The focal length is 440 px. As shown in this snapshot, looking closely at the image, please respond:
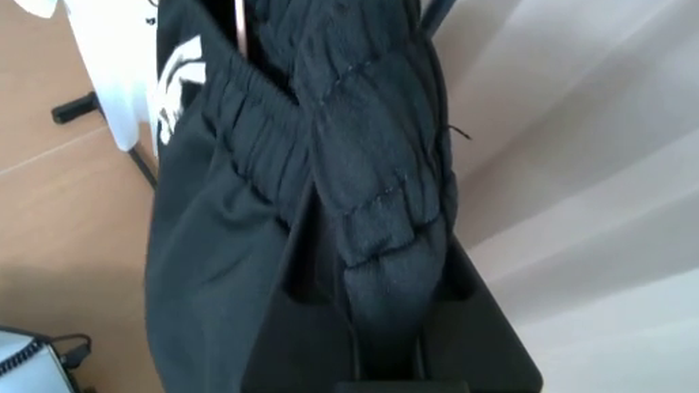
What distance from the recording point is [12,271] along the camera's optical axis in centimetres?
97.9

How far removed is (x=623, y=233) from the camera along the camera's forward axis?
652 mm

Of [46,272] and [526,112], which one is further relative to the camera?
[46,272]

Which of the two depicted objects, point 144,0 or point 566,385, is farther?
point 566,385

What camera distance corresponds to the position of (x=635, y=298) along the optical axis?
0.691 metres

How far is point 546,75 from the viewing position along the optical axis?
603 millimetres

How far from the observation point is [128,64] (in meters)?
0.676

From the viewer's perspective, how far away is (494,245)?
0.859 metres

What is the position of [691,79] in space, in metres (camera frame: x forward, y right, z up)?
(0.474, 0.364, 0.125)

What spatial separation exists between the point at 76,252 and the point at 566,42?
44.06 inches

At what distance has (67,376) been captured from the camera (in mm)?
743

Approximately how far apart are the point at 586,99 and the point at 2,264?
1230mm

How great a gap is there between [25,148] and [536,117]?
48.76 inches

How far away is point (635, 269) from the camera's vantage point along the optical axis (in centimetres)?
66.5

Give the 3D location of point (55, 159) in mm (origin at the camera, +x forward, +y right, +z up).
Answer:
(1130, -798, 99)

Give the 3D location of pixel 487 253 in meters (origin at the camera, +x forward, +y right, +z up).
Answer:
(0.886, 0.272, -0.113)

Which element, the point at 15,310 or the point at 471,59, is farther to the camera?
the point at 15,310

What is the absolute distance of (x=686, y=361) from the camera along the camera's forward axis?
0.694 metres

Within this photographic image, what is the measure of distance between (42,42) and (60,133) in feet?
1.126

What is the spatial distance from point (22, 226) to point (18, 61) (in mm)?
536

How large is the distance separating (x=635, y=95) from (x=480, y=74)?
19.7 centimetres
